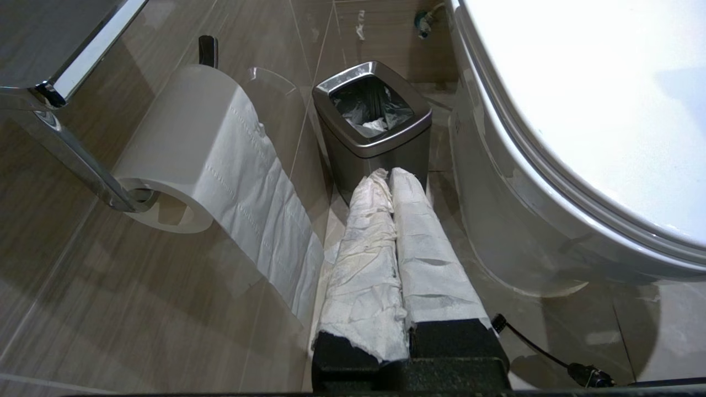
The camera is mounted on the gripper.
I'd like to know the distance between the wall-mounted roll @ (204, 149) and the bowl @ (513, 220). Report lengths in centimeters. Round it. 46 cm
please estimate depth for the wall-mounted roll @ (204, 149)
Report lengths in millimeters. 226 mm
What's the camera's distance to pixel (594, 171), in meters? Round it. 0.36 m
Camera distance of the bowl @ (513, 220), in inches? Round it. 21 in
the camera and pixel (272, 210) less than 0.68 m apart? yes
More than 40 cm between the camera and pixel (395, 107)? yes
